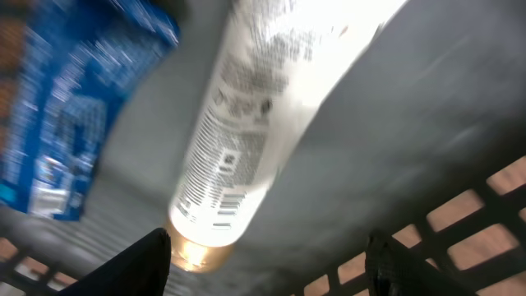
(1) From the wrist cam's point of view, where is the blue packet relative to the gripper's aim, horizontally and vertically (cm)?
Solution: 7.0 centimeters to the left, 6.4 centimeters up.
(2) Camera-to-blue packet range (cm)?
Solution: Approximately 11.4 centimeters.
